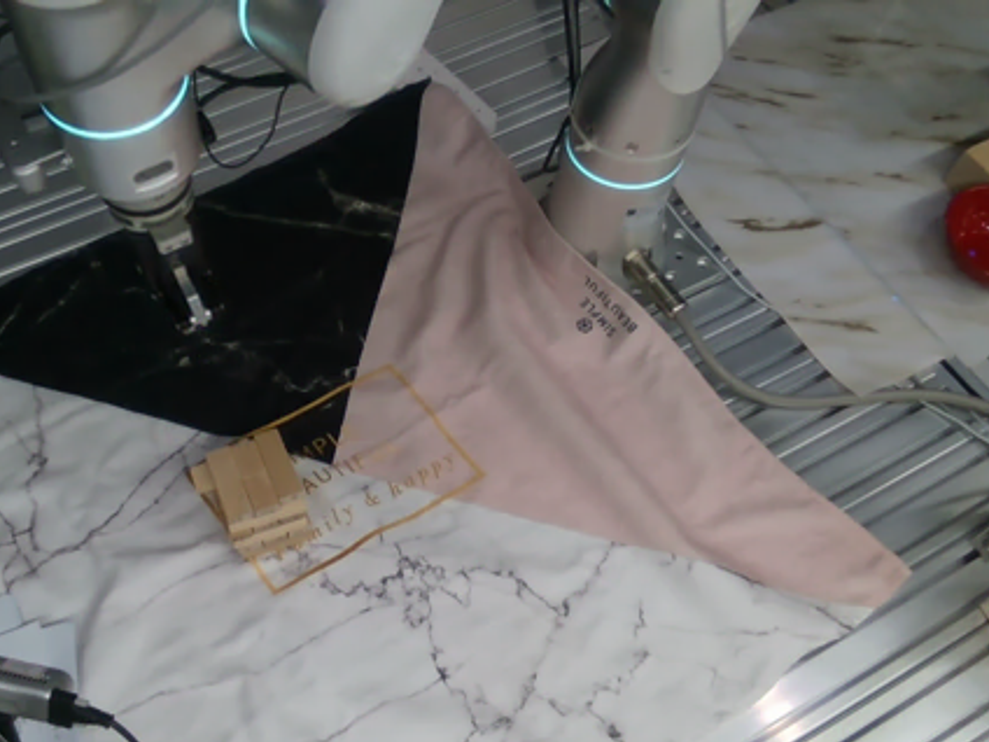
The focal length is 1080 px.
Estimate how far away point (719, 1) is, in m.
0.905
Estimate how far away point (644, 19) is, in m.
0.929
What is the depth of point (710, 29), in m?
0.931
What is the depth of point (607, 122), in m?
1.048
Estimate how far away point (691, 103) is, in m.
1.025
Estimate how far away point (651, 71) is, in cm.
97.4
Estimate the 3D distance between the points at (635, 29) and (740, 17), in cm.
9.2
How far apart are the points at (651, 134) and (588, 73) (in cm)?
8.5
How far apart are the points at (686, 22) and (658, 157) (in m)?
0.182
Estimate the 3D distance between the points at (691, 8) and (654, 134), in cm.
15.9
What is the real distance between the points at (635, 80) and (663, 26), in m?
0.080
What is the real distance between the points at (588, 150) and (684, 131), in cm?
9.4
